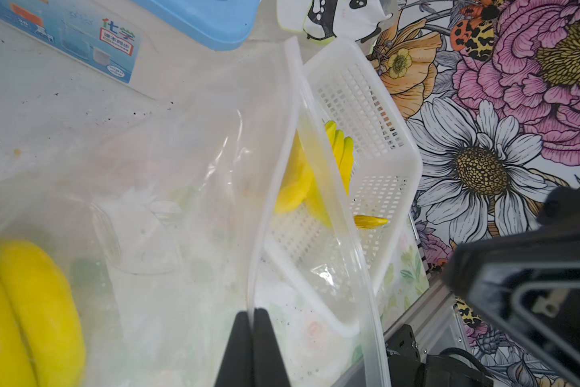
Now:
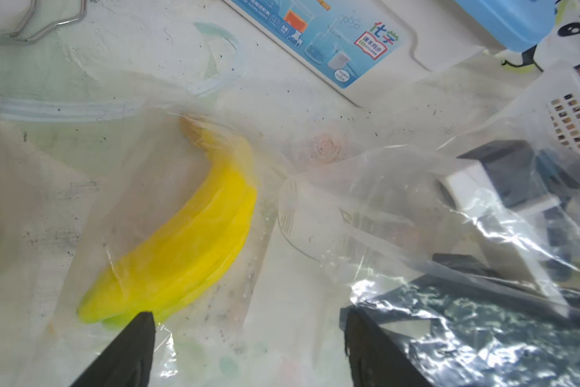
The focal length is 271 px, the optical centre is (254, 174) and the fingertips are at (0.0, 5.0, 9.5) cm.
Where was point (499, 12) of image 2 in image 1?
[181, 14]
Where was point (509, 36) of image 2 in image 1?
[205, 38]
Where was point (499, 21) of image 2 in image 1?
[186, 24]
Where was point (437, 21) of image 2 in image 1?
[152, 20]
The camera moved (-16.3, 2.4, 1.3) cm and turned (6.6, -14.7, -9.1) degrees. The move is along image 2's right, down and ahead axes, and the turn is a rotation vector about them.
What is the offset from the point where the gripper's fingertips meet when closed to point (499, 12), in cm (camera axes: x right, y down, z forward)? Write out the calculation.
In image 1: (181, 14)
Lens distortion: small
Without the rotation = (181, 14) rotated by (-6.6, 14.7, 9.1) degrees = (276, 53)
Disparity in x = 276 - 499 = -223 px
Pixels from centre = 276 - 254 = 22 px
Depth = (focal length × move right - pixels from centre × move ahead) / disparity = (271 × (-16.3) - 22 × 1.3) / (-223) = (-4417.3 - 28.6) / (-223) = -4445.9 / (-223) = 19.9 cm
Right of the camera ≈ 18.1 cm
Down from the camera ≈ -11.2 cm
Offset = (right, down, depth) - fingertips = (18.1, -11.2, 19.9) - (0.0, 5.0, 9.5) = (18.1, -16.2, 10.4) cm
Between the fingers? no
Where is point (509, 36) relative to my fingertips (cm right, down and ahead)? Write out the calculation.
In image 1: (205, 38)
Lens distortion: small
Without the rotation = (205, 38) rotated by (-6.6, 14.7, 9.1) degrees = (294, 75)
Disparity in x = 294 - 509 = -215 px
Pixels from centre = 294 - 254 = 40 px
Depth = (focal length × move right - pixels from centre × move ahead) / disparity = (271 × (-16.3) - 40 × 1.3) / (-215) = (-4417.3 - 52) / (-215) = -4469.3 / (-215) = 20.8 cm
Right of the camera ≈ 19.7 cm
Down from the camera ≈ -9.9 cm
Offset = (right, down, depth) - fingertips = (19.7, -9.9, 20.8) - (0.0, 5.0, 9.5) = (19.7, -14.9, 11.3) cm
Between the fingers? no
